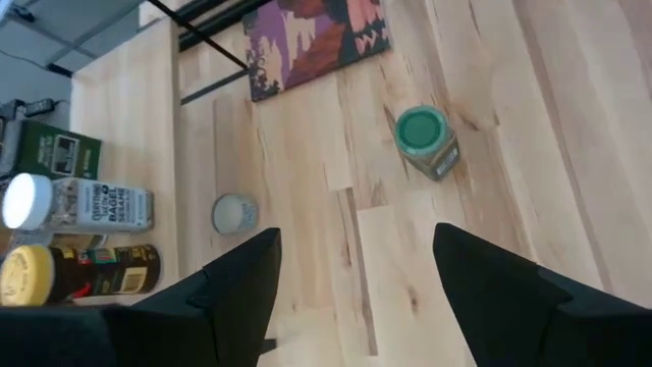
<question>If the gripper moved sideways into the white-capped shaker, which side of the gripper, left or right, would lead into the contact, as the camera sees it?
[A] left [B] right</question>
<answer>A</answer>
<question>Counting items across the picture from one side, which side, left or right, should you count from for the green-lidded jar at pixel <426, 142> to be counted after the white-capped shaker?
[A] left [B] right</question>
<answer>A</answer>
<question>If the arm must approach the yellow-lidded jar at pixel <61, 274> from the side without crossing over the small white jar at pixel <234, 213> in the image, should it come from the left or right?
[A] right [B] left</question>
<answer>B</answer>
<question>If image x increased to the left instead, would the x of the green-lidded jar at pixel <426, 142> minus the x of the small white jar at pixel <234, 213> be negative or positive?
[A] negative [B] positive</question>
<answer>A</answer>
